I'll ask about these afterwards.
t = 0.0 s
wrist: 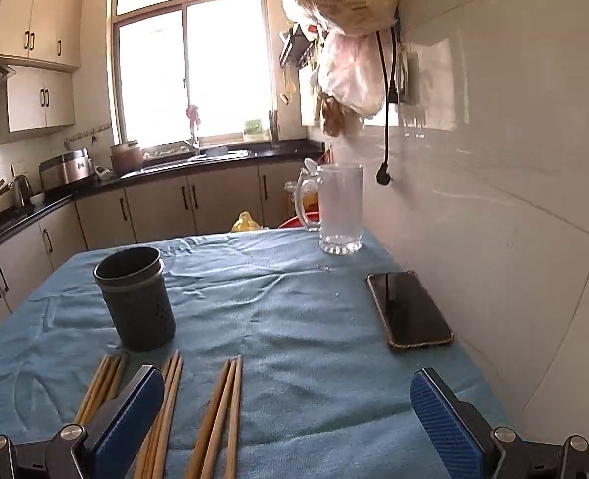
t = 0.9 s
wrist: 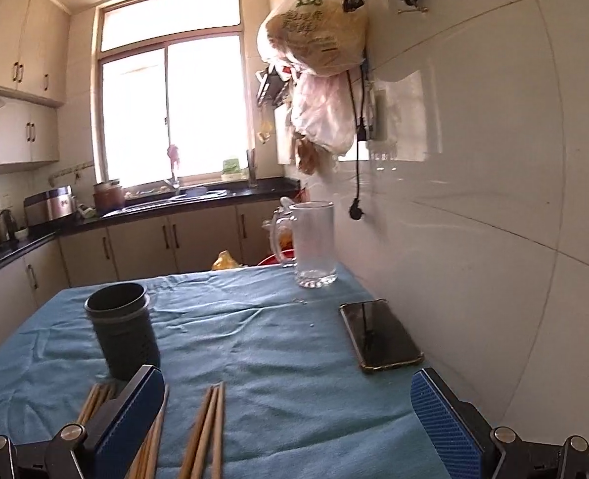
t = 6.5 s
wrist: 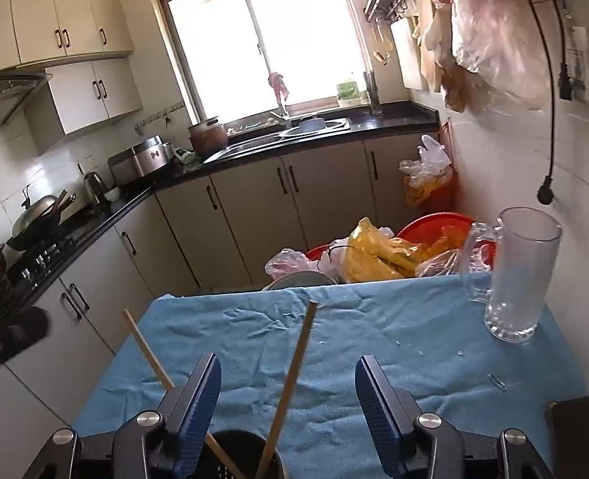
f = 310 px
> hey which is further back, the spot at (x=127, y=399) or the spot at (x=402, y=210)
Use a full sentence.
Of the spot at (x=127, y=399) and the spot at (x=402, y=210), the one with the larger depth is the spot at (x=402, y=210).
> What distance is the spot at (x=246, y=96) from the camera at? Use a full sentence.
The range from the camera to the spot at (x=246, y=96) is 1.82m.
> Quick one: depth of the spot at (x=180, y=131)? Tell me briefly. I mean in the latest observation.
From the lens, the spot at (x=180, y=131) is about 1.87m away.
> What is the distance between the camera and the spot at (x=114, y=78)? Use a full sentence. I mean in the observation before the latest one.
In camera coordinates, the spot at (x=114, y=78) has a depth of 1.80m.
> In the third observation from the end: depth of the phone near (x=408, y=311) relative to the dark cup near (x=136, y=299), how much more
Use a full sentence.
How much farther the phone near (x=408, y=311) is than the dark cup near (x=136, y=299) from the camera: 0.06m.
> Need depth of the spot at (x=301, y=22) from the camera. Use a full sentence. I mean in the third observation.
Seen from the camera, the spot at (x=301, y=22) lies at a depth of 1.51m.
